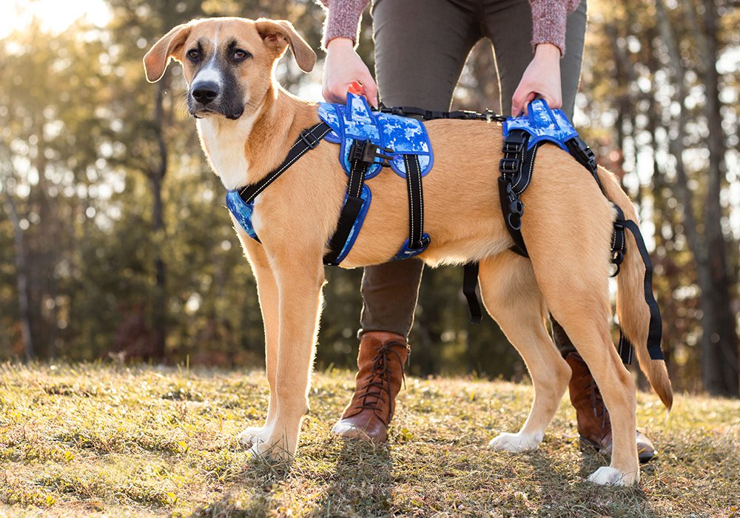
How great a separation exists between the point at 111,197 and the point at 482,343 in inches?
680

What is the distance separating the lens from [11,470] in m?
3.19

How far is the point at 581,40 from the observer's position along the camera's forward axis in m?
4.53

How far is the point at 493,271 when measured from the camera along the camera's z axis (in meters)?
4.31

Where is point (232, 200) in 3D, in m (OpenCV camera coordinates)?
(-0.68, -0.29, 3.70)

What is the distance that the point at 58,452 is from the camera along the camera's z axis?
136 inches

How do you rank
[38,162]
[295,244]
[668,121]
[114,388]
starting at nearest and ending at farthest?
[295,244], [114,388], [668,121], [38,162]

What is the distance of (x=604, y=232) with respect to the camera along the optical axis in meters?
3.81

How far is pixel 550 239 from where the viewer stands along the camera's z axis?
3.73 m

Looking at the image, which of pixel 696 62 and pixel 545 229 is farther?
pixel 696 62

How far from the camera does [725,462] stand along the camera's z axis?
4.34m

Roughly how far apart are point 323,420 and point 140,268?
2264cm

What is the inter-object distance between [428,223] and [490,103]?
15.2 meters

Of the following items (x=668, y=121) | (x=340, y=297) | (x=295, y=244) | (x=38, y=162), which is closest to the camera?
(x=295, y=244)

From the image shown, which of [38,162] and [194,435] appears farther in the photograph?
[38,162]

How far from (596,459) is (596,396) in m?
0.41

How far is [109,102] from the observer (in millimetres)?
28375

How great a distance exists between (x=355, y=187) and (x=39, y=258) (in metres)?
29.4

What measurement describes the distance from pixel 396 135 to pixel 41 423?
2.33m

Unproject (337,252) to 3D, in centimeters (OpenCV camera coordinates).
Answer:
(-17, -3, 377)

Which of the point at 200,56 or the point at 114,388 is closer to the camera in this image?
the point at 200,56

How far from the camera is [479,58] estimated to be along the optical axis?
18719 millimetres

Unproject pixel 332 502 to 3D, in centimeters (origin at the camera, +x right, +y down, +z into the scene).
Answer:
(-15, 101, 310)
